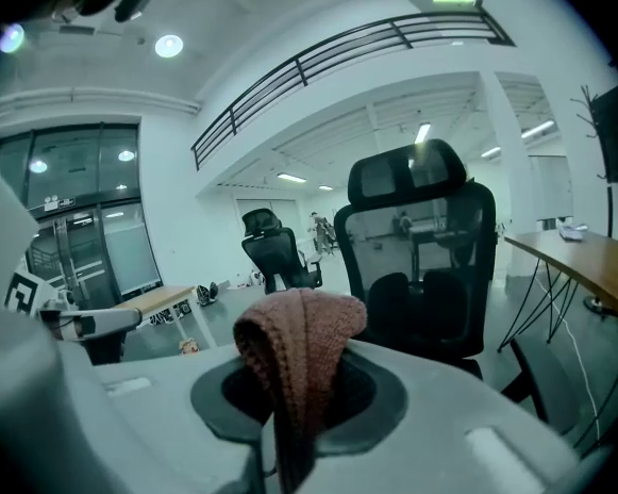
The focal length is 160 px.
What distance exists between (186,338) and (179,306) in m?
1.12

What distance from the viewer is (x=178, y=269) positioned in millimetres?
2647

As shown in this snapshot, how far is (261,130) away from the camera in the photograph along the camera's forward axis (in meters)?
1.99

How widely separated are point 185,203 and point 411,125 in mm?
4789

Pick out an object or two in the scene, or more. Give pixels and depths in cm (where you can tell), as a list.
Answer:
- office chair [421,267]: 41.3 cm
- folded reddish cloth [300,331]

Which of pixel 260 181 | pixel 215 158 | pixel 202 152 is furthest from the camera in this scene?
pixel 260 181

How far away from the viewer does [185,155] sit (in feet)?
9.46

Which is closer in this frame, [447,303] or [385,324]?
[447,303]

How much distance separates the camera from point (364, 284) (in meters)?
0.51

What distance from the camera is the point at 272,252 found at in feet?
4.21

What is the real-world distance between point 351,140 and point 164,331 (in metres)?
4.74

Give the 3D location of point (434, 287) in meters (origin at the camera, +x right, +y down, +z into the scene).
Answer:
(0.364, 0.114, 0.389)

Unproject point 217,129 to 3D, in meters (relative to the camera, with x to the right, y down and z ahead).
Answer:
(-1.803, -2.381, 2.571)

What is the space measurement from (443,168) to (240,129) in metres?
3.13

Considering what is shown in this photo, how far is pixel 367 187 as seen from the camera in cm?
48.4

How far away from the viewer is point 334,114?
1.76m

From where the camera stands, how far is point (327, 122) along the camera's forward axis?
87.81 inches

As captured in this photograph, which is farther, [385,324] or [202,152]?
[202,152]
